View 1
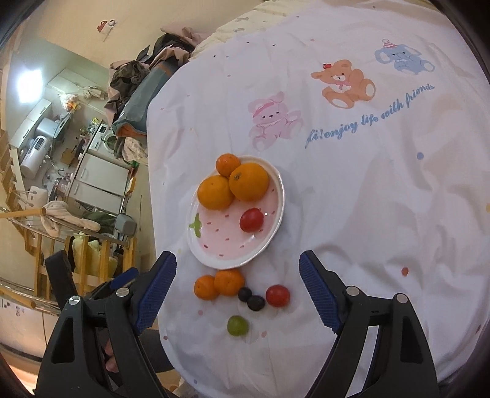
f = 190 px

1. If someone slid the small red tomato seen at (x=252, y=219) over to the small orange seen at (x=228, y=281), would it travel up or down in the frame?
down
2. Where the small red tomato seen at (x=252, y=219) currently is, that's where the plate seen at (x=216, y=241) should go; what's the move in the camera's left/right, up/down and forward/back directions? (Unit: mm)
right 58, up 43, back 52
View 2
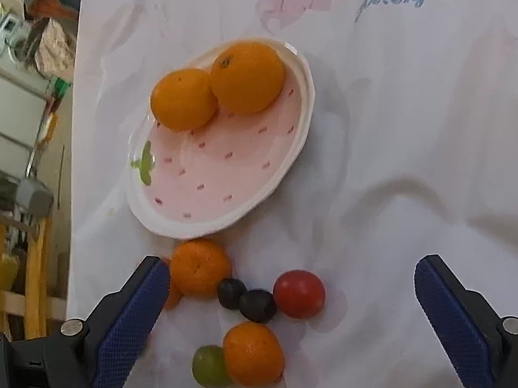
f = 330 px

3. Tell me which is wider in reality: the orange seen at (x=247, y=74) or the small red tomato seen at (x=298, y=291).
orange
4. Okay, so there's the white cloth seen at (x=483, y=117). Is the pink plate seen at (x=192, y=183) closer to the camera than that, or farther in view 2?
farther
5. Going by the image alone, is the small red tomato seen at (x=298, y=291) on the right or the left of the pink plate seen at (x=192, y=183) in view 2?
right
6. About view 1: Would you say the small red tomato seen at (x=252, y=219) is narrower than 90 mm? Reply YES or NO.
YES
